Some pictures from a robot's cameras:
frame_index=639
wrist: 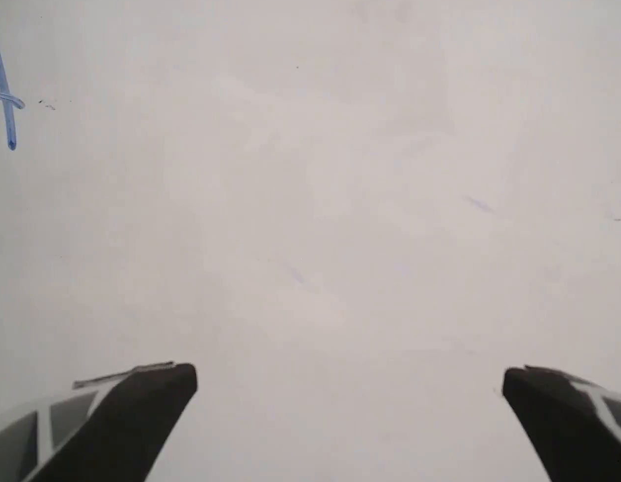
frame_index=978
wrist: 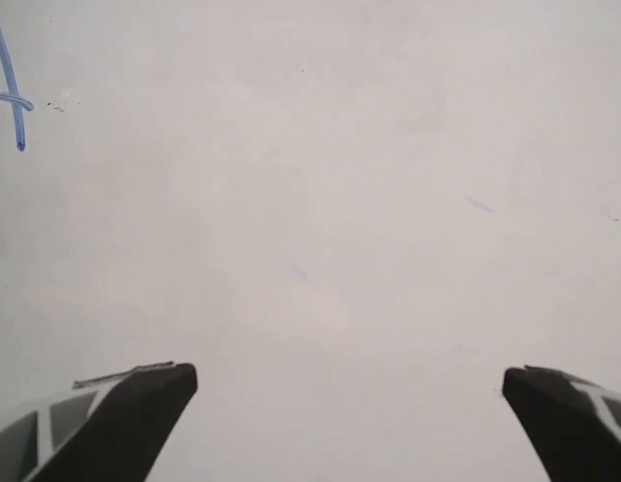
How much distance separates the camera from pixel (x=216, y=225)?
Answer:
Around 21.5 centimetres.
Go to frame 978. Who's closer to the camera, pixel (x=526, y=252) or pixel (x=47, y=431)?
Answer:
Pixel (x=47, y=431).
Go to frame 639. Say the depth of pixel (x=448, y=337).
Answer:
Around 20.8 centimetres.
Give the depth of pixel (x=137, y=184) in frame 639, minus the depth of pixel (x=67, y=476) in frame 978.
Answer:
14.4 centimetres.
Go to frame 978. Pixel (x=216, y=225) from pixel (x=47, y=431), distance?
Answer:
Around 14.5 centimetres.
